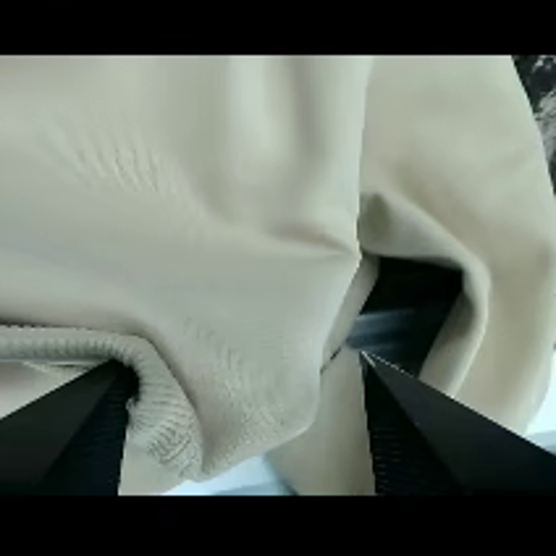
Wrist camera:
Query: I'd like the distance from the camera to the spot at pixel (392, 124). Report lengths in centimeters.
Result: The depth of the spot at pixel (392, 124) is 33.4 cm.
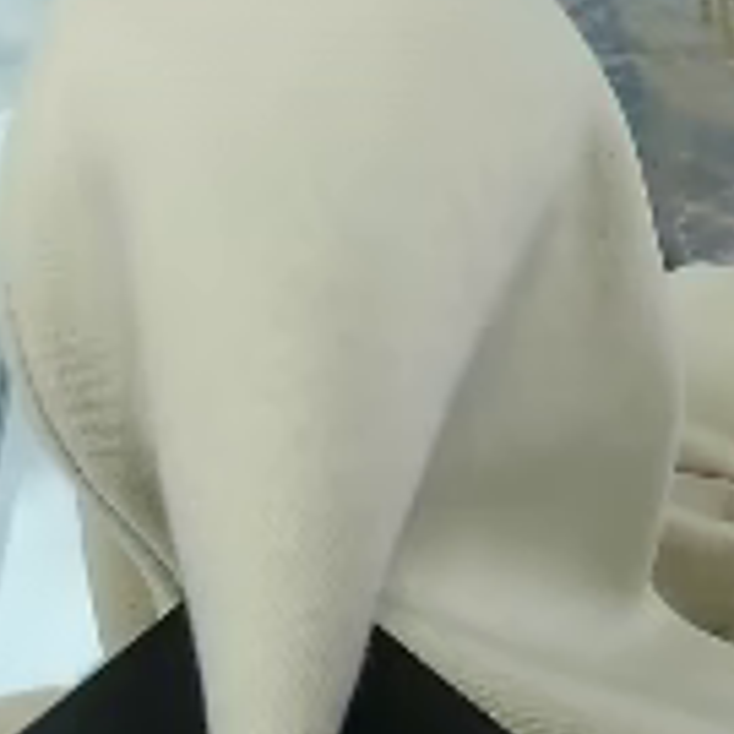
Query: I'd like the distance from the camera to the spot at pixel (51, 638). Report lengths in centimeters.
Result: The depth of the spot at pixel (51, 638) is 55.4 cm.
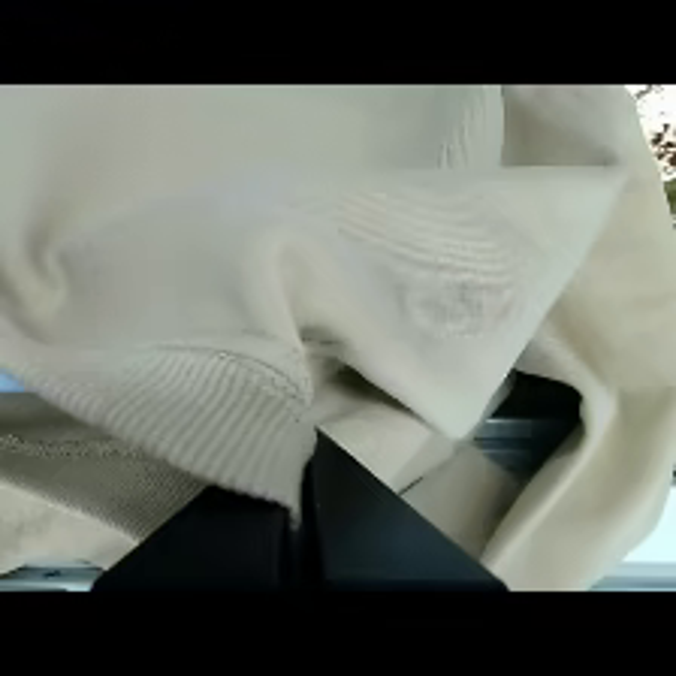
Query: I'd like the distance from the camera to the spot at pixel (505, 442). Report lengths in centimeters.
Result: The depth of the spot at pixel (505, 442) is 47.3 cm.
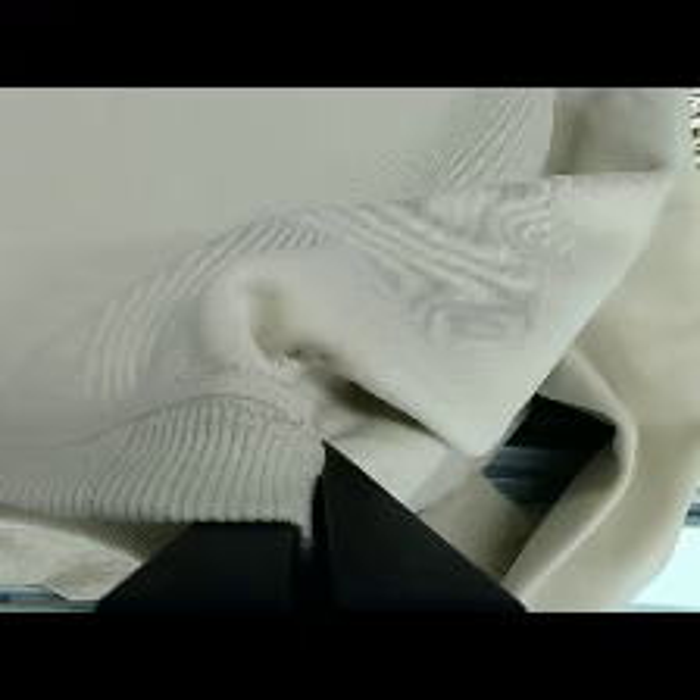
Query: I'd like the distance from the camera to the spot at pixel (698, 404). Report lengths in centimeters.
Result: The depth of the spot at pixel (698, 404) is 40.6 cm.
